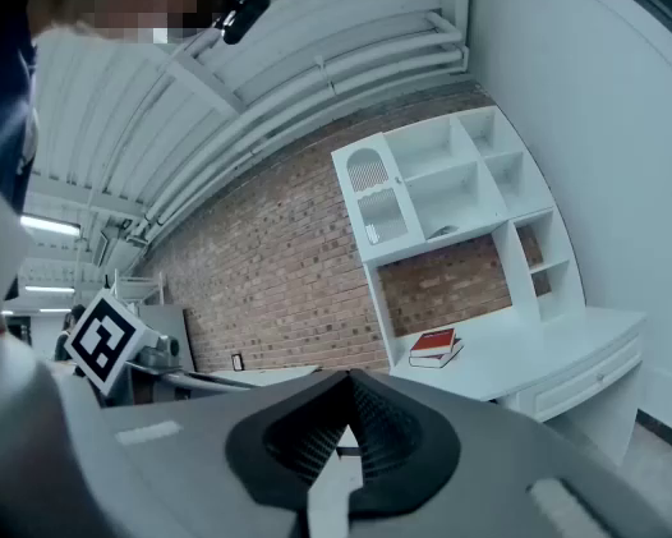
Can you estimate how far the surface at x=423, y=216 is from the red book at pixel x=436, y=346?
=> 70.6cm.
If I'm looking through this camera, how far away is the surface at x=516, y=228?
=> 84.6cm.
The surface at x=327, y=357 is how far from the camera?
=> 121.5cm.
How far back from the lens is the surface at x=423, y=216?
=> 100.9cm.
Looking at this photo, is the red book at pixel x=436, y=346 or the surface at x=377, y=136 farther from where the picture was taken?
=> The surface at x=377, y=136.
Which object, the surface at x=335, y=206 or the surface at x=193, y=228, has more distance to the camera?
=> The surface at x=193, y=228.
Measure the straight-line distance from the surface at x=516, y=228 to the surface at x=327, y=357.
=> 143.6cm.
